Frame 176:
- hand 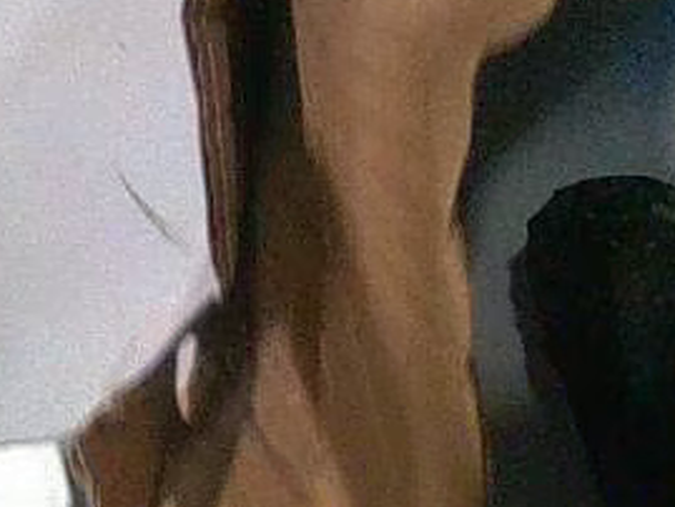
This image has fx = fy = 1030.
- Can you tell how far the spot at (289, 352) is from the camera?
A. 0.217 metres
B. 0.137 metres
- B
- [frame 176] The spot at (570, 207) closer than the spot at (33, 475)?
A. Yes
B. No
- A
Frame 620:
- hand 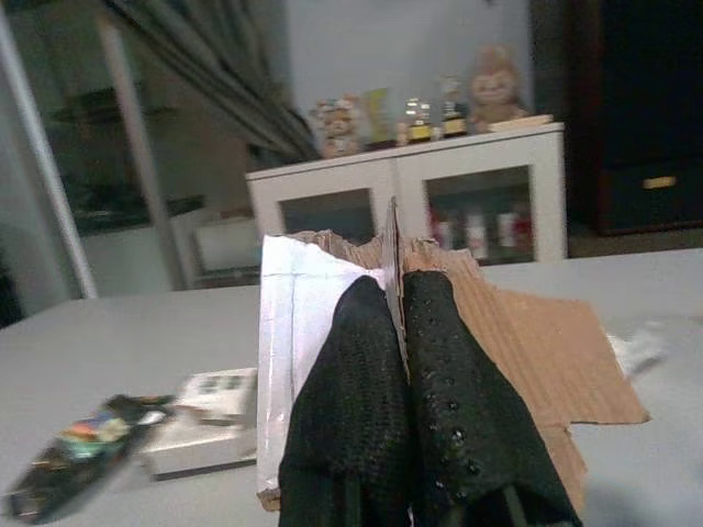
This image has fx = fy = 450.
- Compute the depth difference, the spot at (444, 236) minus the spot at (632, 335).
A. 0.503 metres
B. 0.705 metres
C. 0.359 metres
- B
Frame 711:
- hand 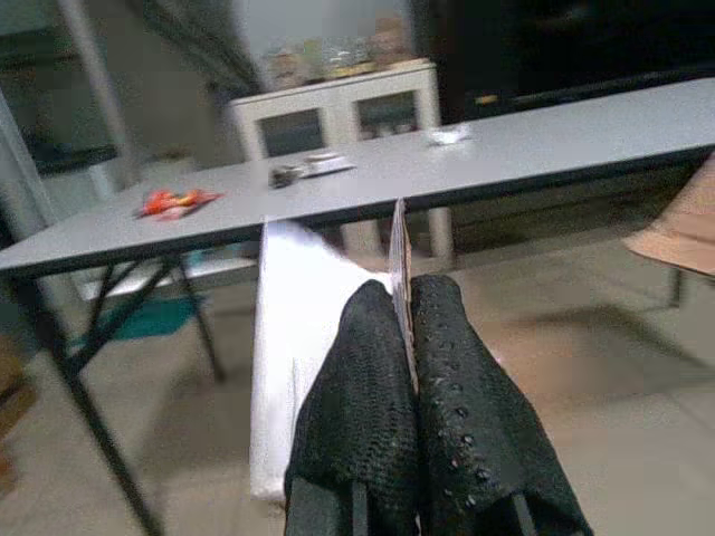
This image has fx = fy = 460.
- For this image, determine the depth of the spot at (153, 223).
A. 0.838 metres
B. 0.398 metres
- A
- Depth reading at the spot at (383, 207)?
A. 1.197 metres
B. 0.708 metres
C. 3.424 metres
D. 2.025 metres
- B
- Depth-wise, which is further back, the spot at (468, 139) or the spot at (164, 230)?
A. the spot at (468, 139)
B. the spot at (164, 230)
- A
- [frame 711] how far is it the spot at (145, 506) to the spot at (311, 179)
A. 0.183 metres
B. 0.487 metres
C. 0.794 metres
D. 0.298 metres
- C
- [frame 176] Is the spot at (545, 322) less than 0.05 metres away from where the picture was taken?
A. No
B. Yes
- A
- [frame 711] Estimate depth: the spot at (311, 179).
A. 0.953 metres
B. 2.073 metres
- A
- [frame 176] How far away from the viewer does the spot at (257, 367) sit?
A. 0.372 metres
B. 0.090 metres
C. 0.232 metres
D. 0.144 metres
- D
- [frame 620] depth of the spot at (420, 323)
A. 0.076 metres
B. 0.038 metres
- A
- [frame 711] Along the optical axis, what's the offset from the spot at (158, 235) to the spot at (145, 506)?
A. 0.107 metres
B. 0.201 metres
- B
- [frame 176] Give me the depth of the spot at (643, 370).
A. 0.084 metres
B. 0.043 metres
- A
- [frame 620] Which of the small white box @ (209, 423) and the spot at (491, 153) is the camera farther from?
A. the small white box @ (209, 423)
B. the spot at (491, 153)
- B
